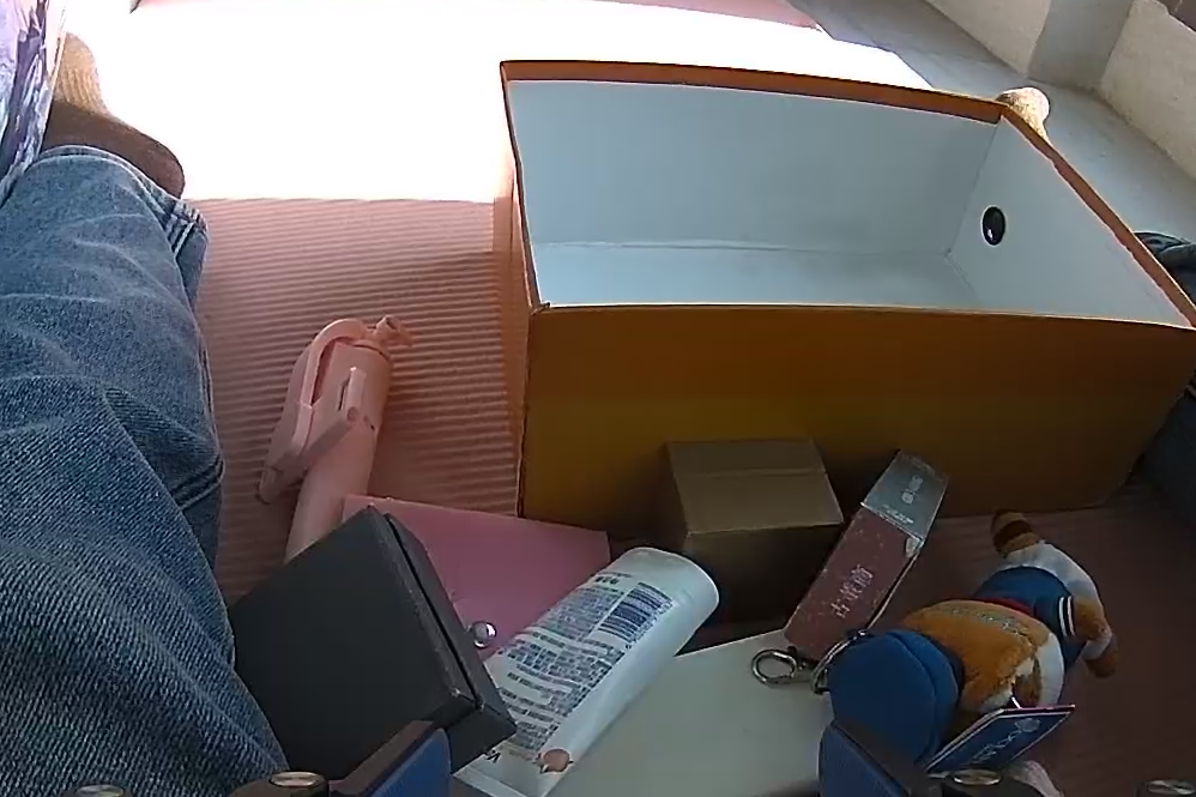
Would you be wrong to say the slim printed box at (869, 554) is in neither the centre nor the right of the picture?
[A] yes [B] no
A
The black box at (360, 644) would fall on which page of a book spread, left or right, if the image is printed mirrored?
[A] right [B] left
A
